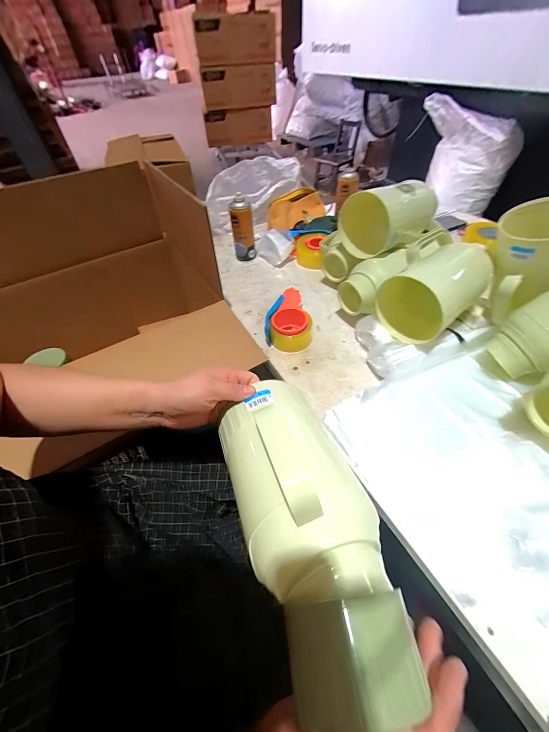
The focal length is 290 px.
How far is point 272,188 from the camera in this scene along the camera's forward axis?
1064mm

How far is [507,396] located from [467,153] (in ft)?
6.11

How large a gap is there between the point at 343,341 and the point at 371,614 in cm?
52.8

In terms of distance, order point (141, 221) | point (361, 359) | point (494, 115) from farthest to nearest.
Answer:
point (494, 115) → point (141, 221) → point (361, 359)

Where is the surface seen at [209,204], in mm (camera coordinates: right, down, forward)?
(-223, -558, 984)

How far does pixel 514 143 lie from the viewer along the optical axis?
5.072 feet

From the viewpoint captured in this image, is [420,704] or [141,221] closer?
[420,704]

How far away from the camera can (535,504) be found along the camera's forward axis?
368 millimetres

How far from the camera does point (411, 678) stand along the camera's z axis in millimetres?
180

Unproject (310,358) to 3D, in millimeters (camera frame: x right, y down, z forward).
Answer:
(79, -18, 632)

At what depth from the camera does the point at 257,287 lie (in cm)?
80.3

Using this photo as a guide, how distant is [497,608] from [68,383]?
58.9cm

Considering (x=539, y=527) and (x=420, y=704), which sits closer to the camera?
(x=420, y=704)

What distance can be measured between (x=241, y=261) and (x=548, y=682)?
39.10 inches

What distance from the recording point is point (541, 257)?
1.628 ft

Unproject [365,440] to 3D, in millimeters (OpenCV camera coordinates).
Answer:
(159, 130, 499)

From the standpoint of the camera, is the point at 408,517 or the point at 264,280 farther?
the point at 264,280

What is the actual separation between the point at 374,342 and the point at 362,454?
9.41 inches

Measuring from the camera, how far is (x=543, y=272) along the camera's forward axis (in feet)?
1.68

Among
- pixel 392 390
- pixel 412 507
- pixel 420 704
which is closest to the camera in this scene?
pixel 420 704

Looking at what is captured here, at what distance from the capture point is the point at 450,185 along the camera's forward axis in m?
1.74

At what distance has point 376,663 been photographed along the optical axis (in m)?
0.18

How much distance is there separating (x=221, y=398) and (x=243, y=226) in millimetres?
662
